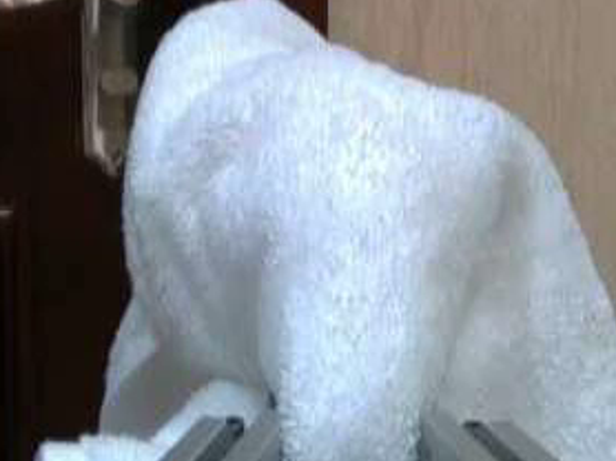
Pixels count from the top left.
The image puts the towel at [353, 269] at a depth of 17.8cm.
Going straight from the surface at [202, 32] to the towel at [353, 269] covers 8.9cm.
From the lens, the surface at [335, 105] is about 19.3cm away.
